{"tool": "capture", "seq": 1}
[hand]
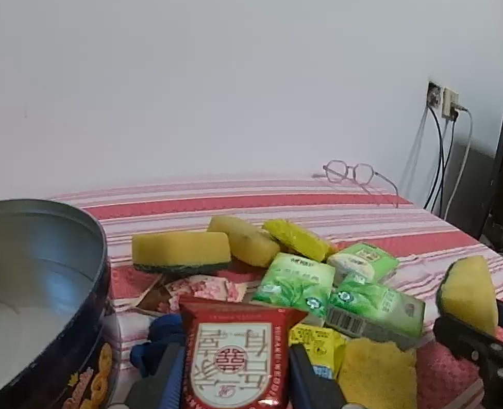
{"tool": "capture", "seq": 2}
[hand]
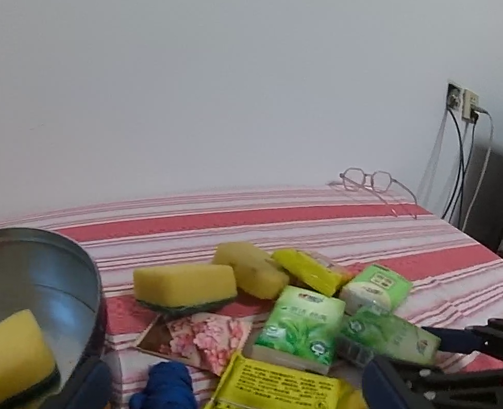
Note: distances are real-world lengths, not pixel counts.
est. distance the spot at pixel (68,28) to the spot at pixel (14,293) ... 37.3 cm.
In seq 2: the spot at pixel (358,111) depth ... 61.6 cm.
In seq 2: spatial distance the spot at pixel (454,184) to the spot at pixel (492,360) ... 83.0 cm.
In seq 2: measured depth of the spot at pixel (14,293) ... 20.8 cm.
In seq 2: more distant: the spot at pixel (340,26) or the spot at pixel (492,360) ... The spot at pixel (340,26).
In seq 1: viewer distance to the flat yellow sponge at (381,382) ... 13.7 cm.
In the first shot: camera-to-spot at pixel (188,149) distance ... 53.3 cm.
